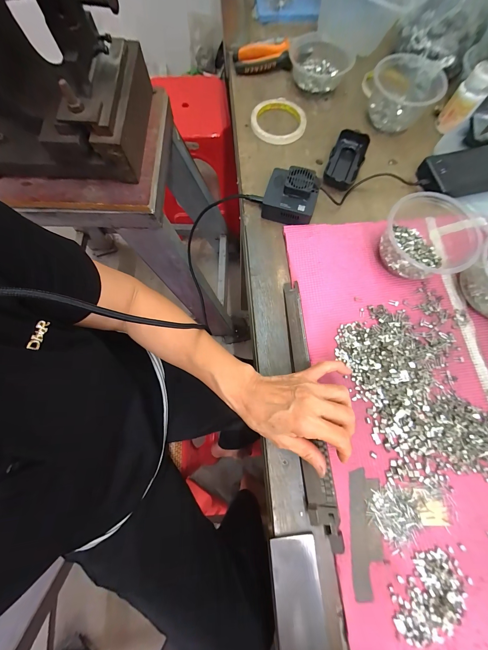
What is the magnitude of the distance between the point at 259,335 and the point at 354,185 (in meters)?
0.294

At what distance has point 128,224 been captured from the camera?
49.8 centimetres

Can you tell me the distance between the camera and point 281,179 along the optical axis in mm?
377

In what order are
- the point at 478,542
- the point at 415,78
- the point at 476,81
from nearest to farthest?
the point at 478,542, the point at 476,81, the point at 415,78

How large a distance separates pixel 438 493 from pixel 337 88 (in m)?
0.666

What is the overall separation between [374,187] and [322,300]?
0.229 meters

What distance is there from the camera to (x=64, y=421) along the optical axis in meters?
0.225

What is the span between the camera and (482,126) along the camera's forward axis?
435 millimetres

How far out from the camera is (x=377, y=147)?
0.421m

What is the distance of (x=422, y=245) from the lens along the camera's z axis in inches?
14.24

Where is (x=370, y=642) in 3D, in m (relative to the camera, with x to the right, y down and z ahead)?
(0.128, 0.321, 0.250)

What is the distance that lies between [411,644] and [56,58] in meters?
0.906

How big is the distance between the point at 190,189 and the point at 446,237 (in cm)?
69.0

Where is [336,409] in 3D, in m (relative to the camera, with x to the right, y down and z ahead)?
(0.097, 0.088, 0.259)

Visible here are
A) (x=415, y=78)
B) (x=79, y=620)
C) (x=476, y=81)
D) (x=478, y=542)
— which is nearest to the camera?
(x=478, y=542)

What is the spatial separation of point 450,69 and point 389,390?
59.9 centimetres

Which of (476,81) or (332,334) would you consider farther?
(476,81)

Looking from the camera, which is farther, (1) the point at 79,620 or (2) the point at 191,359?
(1) the point at 79,620

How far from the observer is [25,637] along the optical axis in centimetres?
49.8

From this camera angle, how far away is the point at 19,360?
0.182 metres

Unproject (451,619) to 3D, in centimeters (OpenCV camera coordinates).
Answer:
(21.1, 29.9, 25.2)

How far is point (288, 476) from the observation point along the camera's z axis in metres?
0.301
